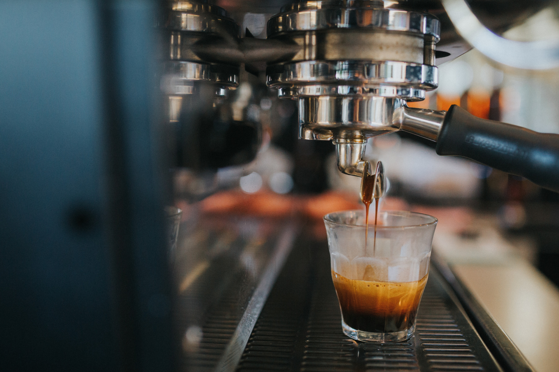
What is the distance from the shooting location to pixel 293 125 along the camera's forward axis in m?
1.60

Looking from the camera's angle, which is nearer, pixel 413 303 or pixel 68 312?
pixel 68 312

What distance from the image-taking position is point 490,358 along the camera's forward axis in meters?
0.44

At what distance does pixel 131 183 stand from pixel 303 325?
294mm

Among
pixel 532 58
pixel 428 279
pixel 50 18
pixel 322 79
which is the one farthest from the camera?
pixel 532 58

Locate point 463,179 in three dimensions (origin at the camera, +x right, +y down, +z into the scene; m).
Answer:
(1.02, -0.04, 2.85)

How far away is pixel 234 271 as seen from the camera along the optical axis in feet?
2.09

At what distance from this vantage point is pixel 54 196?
0.94 ft

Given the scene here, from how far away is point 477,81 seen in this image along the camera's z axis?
2.86m

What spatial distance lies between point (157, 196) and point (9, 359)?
14 cm

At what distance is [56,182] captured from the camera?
0.28 metres

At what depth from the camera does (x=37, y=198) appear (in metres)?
0.29

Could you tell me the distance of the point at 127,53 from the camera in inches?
10.5

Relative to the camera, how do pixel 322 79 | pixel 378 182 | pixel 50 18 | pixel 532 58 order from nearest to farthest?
pixel 50 18 → pixel 322 79 → pixel 378 182 → pixel 532 58

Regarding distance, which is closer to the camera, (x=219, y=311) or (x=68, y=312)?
(x=68, y=312)

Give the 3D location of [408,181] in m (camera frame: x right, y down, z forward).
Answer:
(0.72, -0.02, 2.84)

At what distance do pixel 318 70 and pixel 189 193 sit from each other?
0.59 ft

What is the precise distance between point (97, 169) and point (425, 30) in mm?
271

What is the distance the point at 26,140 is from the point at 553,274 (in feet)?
7.74

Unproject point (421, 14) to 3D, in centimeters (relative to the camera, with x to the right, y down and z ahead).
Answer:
(11, -13, 40)

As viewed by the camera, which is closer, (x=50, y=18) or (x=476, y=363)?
(x=50, y=18)

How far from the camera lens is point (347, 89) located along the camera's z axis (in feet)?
1.31

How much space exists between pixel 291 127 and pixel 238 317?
1.15 m
